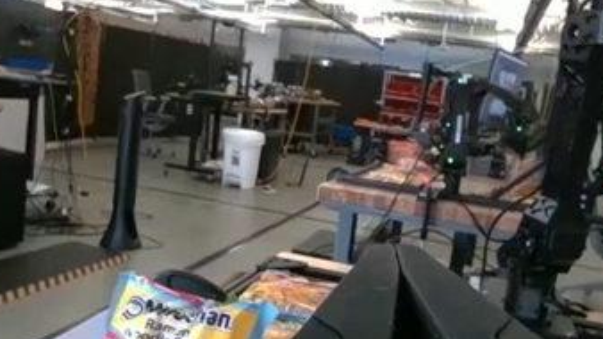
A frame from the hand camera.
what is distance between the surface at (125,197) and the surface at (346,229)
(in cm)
222.2 cm
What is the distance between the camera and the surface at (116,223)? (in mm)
3746 mm
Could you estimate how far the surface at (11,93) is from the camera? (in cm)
389.9 cm
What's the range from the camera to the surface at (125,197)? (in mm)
3754 mm
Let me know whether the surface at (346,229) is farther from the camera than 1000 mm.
Yes
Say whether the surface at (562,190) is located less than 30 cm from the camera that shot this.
No
